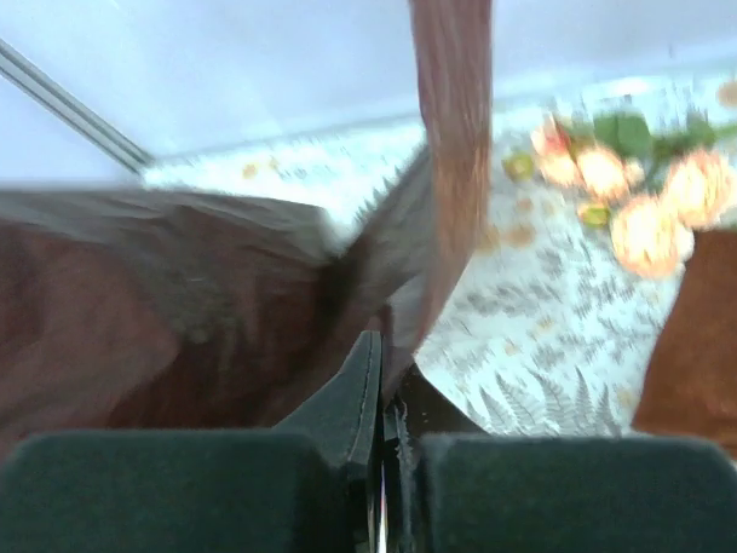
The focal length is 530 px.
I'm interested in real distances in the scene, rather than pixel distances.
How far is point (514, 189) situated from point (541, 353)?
191 millimetres

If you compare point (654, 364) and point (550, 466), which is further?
point (654, 364)

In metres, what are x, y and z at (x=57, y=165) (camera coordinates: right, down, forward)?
(-0.481, -0.172, 0.821)

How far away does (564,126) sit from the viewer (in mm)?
518

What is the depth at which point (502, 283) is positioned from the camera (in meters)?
0.530

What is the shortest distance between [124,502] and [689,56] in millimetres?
673

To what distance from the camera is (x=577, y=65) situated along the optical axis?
1.936 ft

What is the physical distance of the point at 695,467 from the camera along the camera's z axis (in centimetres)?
3.2

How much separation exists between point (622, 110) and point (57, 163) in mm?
801

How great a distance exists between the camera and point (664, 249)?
434 mm

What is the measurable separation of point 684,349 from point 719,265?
0.078m

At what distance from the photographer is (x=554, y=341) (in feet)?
1.575

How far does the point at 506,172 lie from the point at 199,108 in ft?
1.536

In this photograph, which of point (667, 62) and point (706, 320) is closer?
point (706, 320)

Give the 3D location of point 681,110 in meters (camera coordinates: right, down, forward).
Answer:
(0.324, -0.171, 0.527)

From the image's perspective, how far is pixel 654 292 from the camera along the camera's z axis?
46.2 cm

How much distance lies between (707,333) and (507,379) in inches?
6.65

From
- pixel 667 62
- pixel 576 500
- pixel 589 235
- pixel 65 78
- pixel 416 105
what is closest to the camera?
pixel 576 500

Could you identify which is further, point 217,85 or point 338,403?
point 217,85

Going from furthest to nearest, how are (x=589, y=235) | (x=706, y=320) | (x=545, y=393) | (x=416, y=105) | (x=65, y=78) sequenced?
(x=65, y=78)
(x=416, y=105)
(x=589, y=235)
(x=545, y=393)
(x=706, y=320)

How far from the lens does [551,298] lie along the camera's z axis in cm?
50.0

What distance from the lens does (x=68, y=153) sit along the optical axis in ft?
2.748

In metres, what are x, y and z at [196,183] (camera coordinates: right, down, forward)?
(-0.267, -0.145, 0.824)
